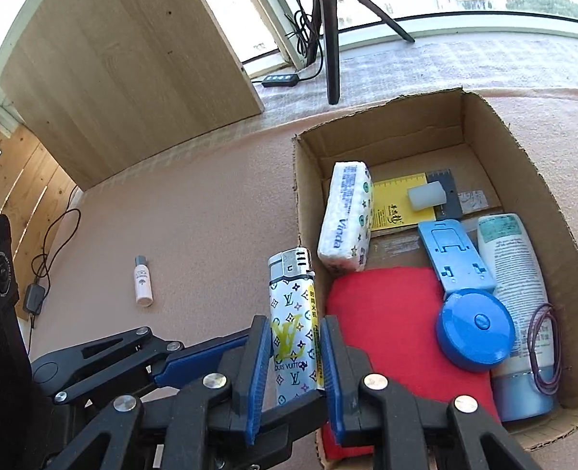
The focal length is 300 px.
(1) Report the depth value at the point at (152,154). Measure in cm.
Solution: ~52.0 cm
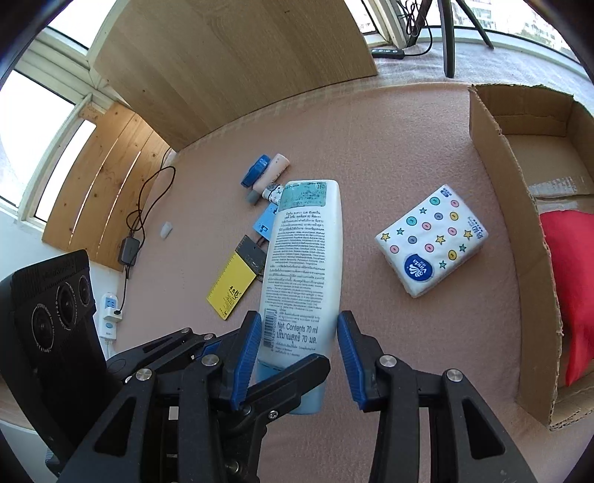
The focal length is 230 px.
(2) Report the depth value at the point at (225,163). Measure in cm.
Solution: ~36.2 cm
